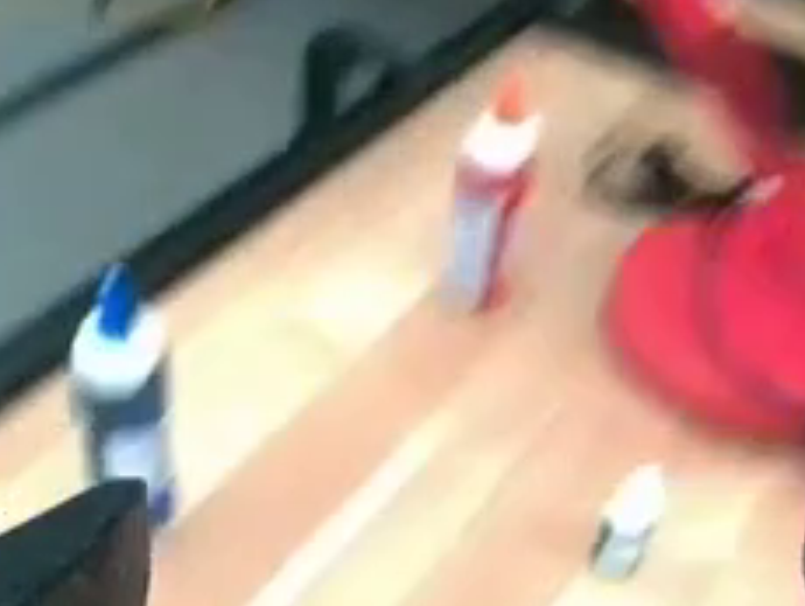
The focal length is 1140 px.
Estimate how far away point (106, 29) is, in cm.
245.8
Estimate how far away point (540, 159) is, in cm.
67.7
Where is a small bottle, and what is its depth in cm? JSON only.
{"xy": [120, 401], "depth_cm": 40.0}
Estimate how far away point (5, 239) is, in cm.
191.4
